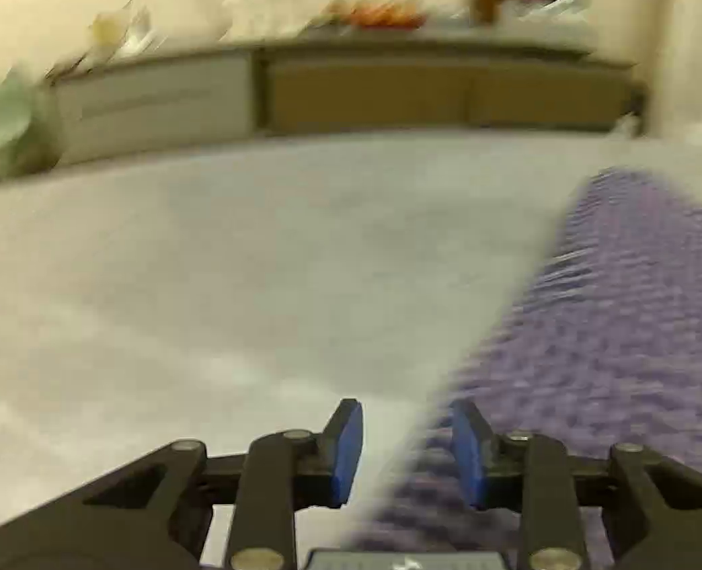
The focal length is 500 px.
Could you check which is nearer to the camera, the spot at (232, 170) or the spot at (317, 59)? Answer: The spot at (232, 170).
Is it more than 10 cm from the camera to the spot at (185, 398)? Reply YES or NO. Answer: YES.
Which lies at the greater depth: the spot at (491, 143) or the spot at (544, 53)? Answer: The spot at (544, 53).
Need depth of the spot at (178, 52) from the camera. Use centimetres. Answer: 121 cm.
please estimate depth for the spot at (433, 104)
Use centimetres. Answer: 135 cm.
How far do you reckon the spot at (317, 59) is from the spot at (433, 104)? Use centimetres. Answer: 35 cm.
